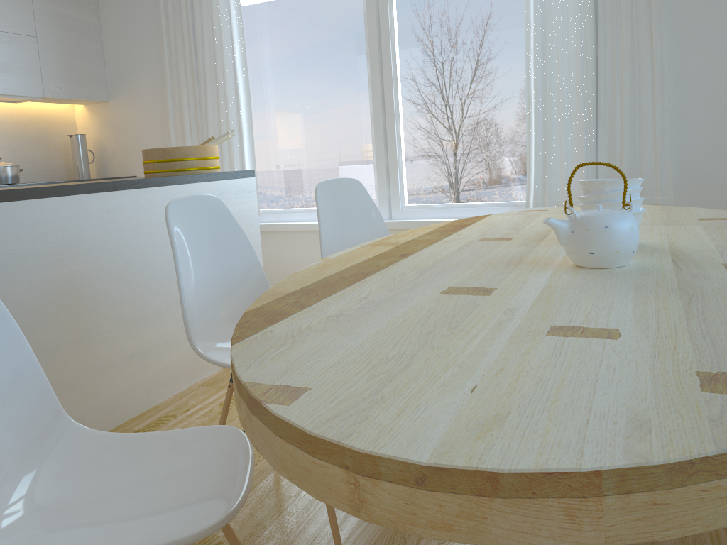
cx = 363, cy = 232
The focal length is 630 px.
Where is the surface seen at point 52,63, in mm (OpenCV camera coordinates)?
(-2245, -1224, 4541)

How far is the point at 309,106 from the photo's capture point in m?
4.40

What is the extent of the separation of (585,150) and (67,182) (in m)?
3.43

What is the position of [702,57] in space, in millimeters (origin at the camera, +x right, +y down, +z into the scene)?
(1794, -930, 3325)

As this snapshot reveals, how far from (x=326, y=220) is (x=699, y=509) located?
199cm

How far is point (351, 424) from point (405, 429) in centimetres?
5

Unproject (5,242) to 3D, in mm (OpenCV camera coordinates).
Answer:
(-1159, 31, 2033)

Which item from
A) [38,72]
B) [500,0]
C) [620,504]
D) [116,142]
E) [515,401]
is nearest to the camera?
[620,504]

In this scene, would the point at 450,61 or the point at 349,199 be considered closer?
the point at 349,199

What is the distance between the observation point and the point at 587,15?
3.43 m

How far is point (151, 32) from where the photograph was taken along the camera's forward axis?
4754 mm

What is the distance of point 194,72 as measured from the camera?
4544mm

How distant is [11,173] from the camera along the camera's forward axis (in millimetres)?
4339

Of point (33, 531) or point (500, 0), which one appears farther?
point (500, 0)

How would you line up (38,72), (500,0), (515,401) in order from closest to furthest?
(515,401), (500,0), (38,72)

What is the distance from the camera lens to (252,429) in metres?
0.71

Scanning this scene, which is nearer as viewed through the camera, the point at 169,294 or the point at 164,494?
the point at 164,494

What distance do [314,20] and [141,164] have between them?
71.6 inches

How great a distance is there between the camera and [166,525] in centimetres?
92

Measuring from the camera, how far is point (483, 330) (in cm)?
88

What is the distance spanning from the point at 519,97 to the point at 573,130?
44 centimetres

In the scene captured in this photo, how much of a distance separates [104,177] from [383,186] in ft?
8.01

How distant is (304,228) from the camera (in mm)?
4391
